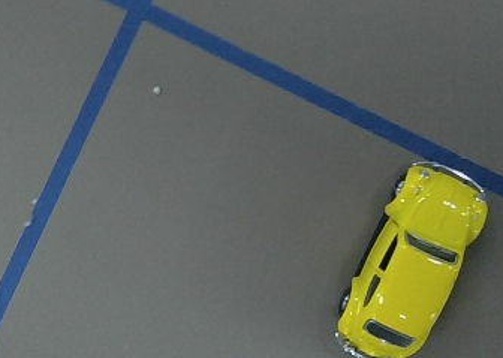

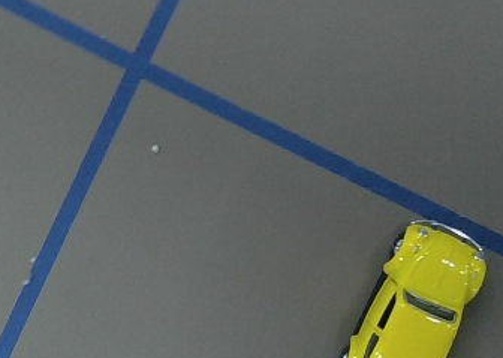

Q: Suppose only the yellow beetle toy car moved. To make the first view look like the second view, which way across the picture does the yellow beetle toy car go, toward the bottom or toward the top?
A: toward the bottom
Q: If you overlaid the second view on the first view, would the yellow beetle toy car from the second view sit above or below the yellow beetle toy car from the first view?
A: below
